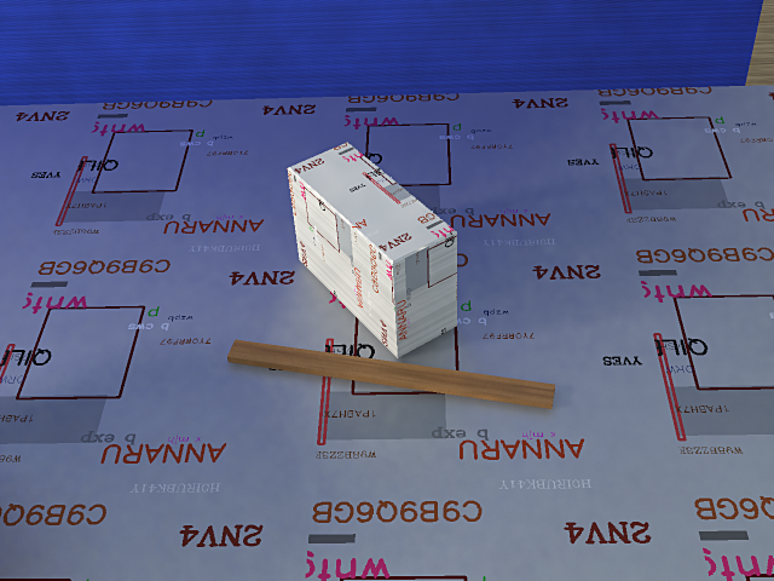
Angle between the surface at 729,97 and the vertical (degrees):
90
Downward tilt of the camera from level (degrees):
43
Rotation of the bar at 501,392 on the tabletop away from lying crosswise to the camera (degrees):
13
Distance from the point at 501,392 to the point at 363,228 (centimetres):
10
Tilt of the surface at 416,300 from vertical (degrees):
0
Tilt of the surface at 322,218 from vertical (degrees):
0
